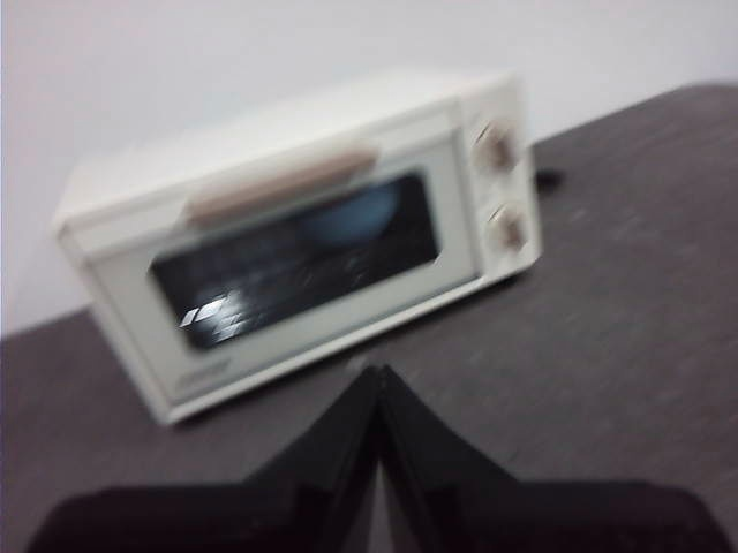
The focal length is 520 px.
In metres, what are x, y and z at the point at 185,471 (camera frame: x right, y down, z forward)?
(-0.148, 0.150, 0.405)

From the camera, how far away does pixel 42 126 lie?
0.595m

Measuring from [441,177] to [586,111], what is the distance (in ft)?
1.977

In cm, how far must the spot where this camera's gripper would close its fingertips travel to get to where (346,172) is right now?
26.9

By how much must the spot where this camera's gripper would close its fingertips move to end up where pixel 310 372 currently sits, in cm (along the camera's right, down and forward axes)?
(-6.2, 6.1, 34.7)

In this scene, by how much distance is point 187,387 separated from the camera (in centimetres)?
40.4

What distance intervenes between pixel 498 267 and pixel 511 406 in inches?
5.29

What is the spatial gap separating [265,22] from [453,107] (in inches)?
14.08

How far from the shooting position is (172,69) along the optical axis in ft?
2.045

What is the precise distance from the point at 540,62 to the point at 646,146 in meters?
0.207

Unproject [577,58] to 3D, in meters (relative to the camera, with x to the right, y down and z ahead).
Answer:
(0.319, -0.351, 0.843)

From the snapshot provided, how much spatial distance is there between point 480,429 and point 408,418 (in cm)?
30.2

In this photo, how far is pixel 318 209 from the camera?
0.391 metres

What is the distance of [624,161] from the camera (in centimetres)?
76.5

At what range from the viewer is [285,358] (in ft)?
1.411

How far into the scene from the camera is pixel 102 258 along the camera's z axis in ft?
1.115

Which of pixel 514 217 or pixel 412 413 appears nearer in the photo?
pixel 412 413

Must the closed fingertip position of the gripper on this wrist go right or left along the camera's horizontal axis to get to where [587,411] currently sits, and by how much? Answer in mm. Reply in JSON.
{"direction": "right", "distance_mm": 150}

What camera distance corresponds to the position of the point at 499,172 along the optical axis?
435mm

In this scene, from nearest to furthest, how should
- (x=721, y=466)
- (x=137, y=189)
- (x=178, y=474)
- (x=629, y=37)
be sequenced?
(x=721, y=466) → (x=137, y=189) → (x=178, y=474) → (x=629, y=37)

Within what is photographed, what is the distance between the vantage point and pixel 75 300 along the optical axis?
683 millimetres

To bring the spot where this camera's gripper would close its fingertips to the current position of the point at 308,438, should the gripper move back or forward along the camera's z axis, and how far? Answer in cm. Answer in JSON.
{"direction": "back", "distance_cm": 3.9}

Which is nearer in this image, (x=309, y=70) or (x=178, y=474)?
(x=178, y=474)

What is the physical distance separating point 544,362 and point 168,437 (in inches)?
12.65

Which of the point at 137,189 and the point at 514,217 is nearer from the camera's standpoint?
the point at 137,189

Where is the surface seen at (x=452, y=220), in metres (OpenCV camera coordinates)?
(0.063, -0.048, 0.439)

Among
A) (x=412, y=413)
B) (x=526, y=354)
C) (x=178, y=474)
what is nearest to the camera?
(x=412, y=413)
